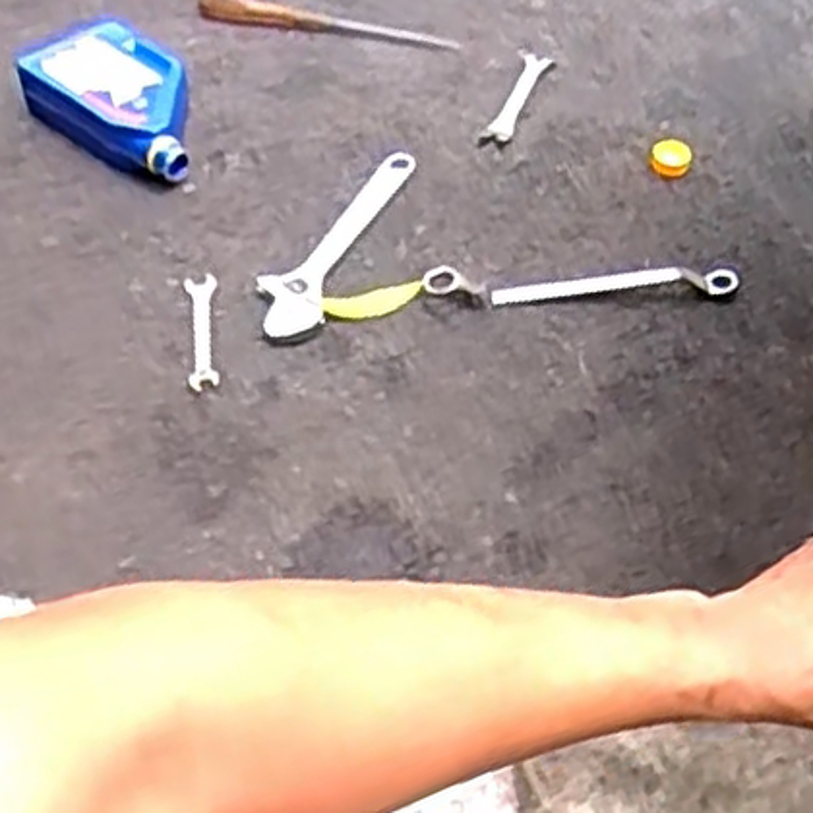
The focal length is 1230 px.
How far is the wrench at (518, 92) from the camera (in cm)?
138.6
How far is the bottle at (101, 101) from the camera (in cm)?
127.0
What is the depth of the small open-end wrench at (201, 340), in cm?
110.0
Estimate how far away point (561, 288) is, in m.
1.166
